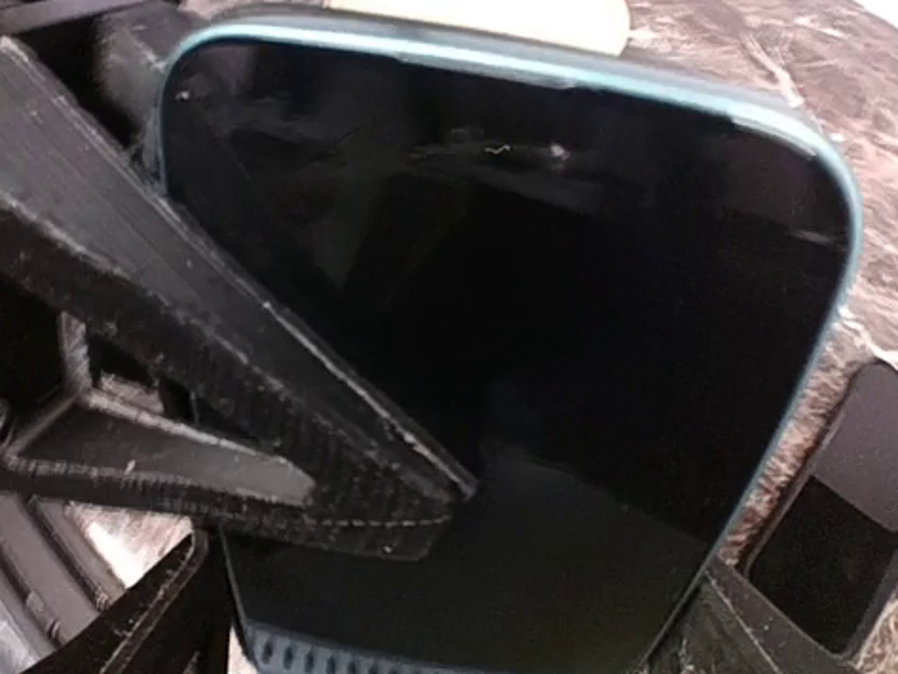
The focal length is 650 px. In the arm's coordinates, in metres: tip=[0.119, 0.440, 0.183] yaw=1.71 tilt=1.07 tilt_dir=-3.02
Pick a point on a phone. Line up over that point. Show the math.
Phone: at (830, 553)
Going straight down, the gripper lands at: (438, 571)
Gap right in the image ≈ 0.184 m
Gap up in the image ≈ 0.011 m
Image right, in the arm's axes = (cos(yaw), sin(yaw)) = (cos(1.71), sin(1.71)) = (-0.139, 0.990)
Image up, in the arm's axes = (-sin(yaw), cos(yaw)) = (-0.990, -0.139)
Move = gap right × image right + gap up × image up = 0.184 × (-0.139, 0.990) + 0.011 × (-0.990, -0.139) = (-0.036, 0.181) m
New position = tip + move = (0.119, 0.440) + (-0.036, 0.181) = (0.083, 0.621) m
Length of the move = √((-0.036)² + 0.181²) = 0.185 m
Lined up already (within 0.02 m)? 0.185 ≥ 0.02, so no
